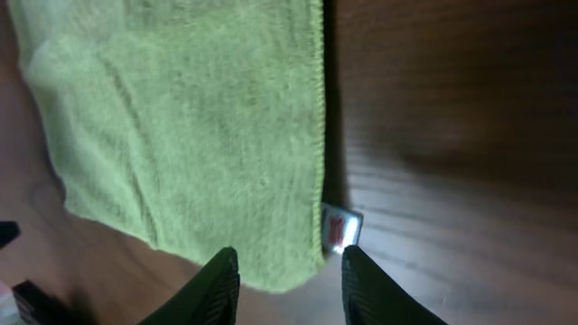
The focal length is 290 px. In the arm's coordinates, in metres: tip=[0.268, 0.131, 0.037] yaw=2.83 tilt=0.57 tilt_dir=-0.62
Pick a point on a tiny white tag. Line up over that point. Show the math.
Tiny white tag: pixel (340, 225)
Where the gripper would land: (344, 211)
Error right in the image ≈ -0.002 m
Error up in the image ≈ -0.008 m
Image right, in the arm's axes = (cos(yaw), sin(yaw)) = (cos(2.83), sin(2.83)) = (-0.952, 0.307)
Image up, in the arm's axes = (-sin(yaw), cos(yaw)) = (-0.307, -0.952)
Move = error right · image right + error up · image up = -0.002 · (-0.952, 0.307) + (-0.008) · (-0.307, -0.952) = (0.004, 0.007) m
New position = tip + move = (0.268, 0.131) + (0.004, 0.007) = (0.272, 0.138) m
Distance to move = √(0.004² + 0.007²) = 0.008 m
Lined up before the move (within 0.02 m)? 0.008 < 0.02, so yes
